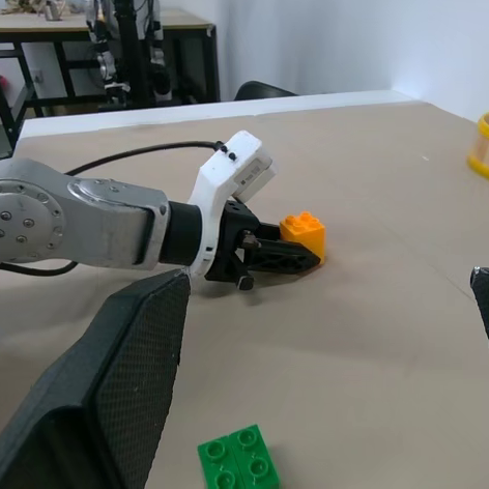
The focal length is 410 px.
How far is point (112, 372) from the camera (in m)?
0.060
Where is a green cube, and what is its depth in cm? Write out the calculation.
Location: (231, 463)
Opposite edges: (203, 471), (270, 455)
Apparent span = sqrt((270 - 203)^2 + (471 - 455)^2) = 69 px
Actual span ≈ 3.2 cm
Distance from the camera = focal length * actual span / apparent span = 410 * 3.2 / 69 = 19.0 cm
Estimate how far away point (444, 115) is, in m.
0.795
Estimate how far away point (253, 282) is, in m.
0.337
